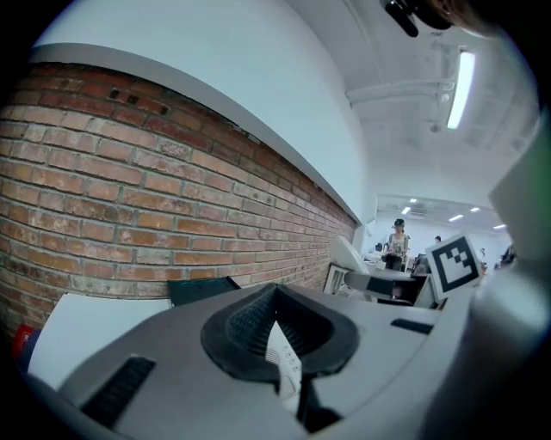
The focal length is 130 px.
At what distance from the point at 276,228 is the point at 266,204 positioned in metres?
0.159

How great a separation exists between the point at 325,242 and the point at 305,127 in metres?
1.094

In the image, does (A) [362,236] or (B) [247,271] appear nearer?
(B) [247,271]

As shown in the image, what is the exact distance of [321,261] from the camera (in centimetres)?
131.6

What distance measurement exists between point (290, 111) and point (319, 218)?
0.876m

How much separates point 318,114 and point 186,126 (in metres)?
0.739

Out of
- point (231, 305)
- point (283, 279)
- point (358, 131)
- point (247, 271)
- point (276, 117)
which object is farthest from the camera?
point (358, 131)

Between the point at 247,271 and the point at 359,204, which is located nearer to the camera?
the point at 247,271

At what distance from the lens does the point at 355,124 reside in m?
1.453

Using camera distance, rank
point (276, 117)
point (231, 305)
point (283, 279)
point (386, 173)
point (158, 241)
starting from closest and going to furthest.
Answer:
point (231, 305), point (158, 241), point (276, 117), point (283, 279), point (386, 173)

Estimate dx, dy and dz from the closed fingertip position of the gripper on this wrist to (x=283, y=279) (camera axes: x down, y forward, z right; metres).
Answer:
(0.357, 0.735, 0.046)

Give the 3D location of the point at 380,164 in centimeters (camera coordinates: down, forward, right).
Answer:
(-134.6, 248.6, 250.6)

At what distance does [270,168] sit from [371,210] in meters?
2.872

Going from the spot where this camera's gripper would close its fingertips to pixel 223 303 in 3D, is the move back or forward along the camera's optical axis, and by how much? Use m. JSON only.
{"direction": "back", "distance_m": 0.039}

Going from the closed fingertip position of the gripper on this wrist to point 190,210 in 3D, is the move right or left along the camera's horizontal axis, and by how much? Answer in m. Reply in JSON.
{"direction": "left", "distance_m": 0.300}

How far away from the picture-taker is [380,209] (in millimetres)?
4194

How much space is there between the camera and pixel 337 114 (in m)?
0.899

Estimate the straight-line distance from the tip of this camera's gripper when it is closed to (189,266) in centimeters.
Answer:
45.8

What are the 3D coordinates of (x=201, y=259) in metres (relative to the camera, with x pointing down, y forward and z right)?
(0.152, 0.444, -0.282)

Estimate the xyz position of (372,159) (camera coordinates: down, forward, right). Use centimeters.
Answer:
(-150.7, 259.3, 237.7)

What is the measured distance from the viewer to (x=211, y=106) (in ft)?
1.067

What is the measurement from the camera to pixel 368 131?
2035mm

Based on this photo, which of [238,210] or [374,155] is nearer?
[238,210]

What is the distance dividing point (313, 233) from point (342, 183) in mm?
522

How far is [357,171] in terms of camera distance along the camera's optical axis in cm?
158.4

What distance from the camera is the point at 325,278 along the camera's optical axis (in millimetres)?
1520

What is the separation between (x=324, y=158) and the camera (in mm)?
749
